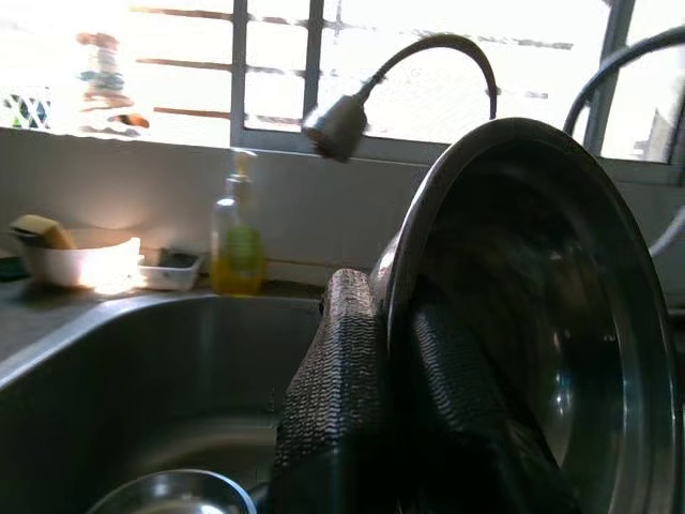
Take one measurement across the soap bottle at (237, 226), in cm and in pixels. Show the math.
True size ≈ 18.6 cm
Edges: (237, 150), (237, 293)
Size in pixels = 293 − 150 = 143 px
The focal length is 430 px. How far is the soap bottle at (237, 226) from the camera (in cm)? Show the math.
Distance from the camera = focal length × true size / size in pixels = 430 × 18.6 / 143 = 55.9 cm
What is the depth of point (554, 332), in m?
0.178
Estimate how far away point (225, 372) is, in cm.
56.7
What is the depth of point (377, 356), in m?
0.066
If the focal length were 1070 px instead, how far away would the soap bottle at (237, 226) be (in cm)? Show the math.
Distance from the camera = focal length × true size / size in pixels = 1070 × 18.6 / 143 = 139.2 cm
